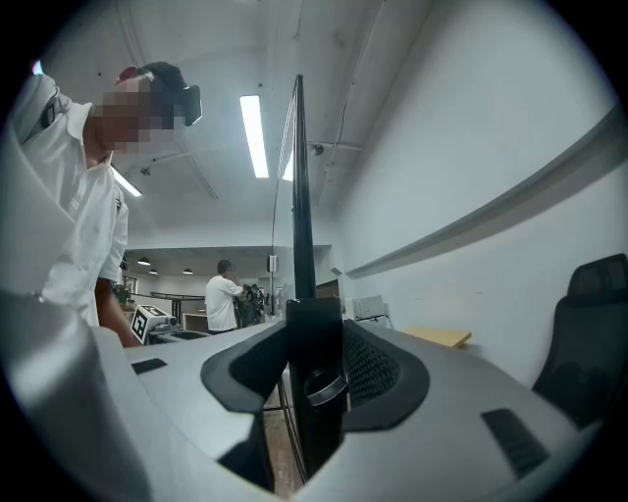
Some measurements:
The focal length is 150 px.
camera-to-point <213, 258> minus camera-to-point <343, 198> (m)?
1.99 m
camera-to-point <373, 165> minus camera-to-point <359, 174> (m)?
-0.41 m
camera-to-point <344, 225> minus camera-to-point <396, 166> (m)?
1.60 m
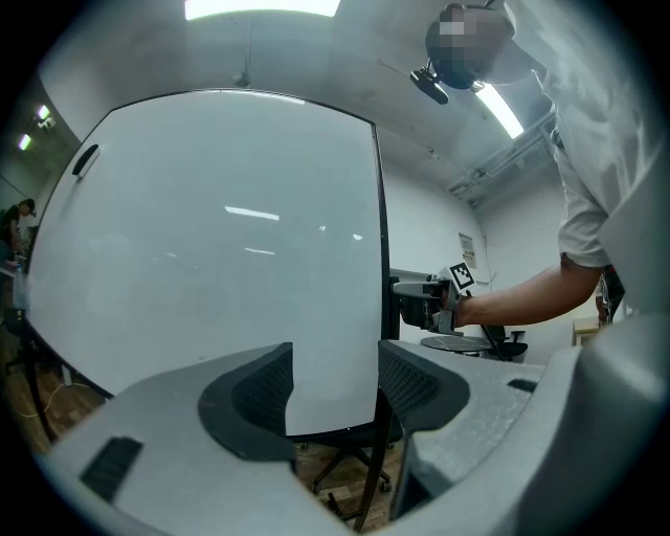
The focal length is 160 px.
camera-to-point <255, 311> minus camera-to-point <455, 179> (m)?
-1.87 m
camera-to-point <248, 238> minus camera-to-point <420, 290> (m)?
-0.04 m
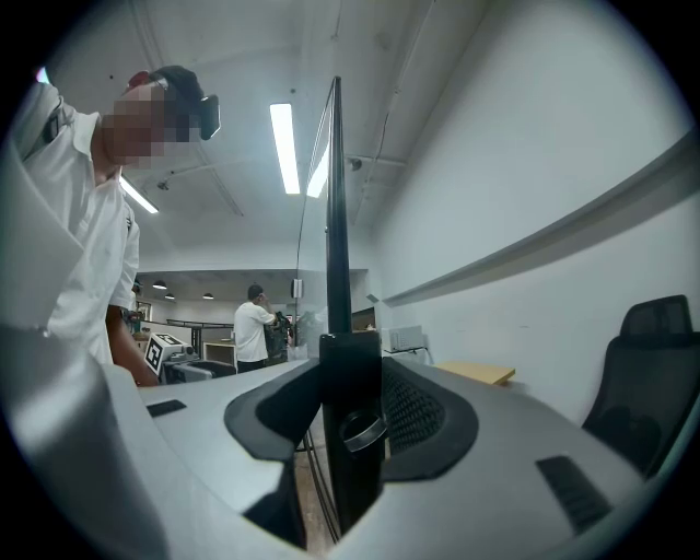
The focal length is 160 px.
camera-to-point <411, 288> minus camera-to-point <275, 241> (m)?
-1.09 m
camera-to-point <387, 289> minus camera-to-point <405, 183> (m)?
0.86 m
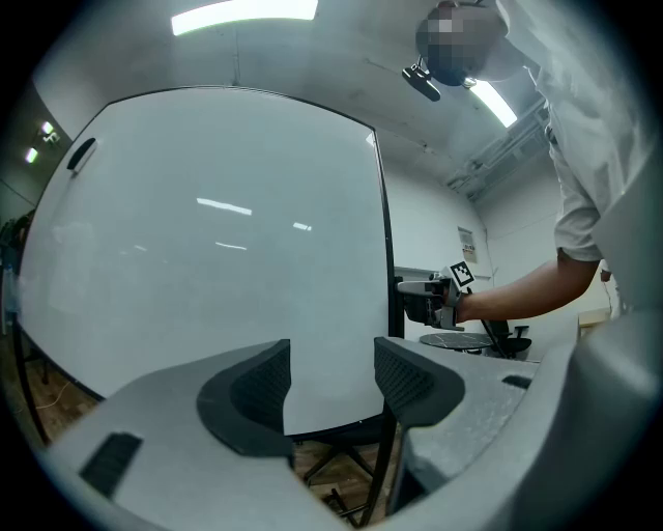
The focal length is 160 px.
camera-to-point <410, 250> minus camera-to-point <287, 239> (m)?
1.41 m
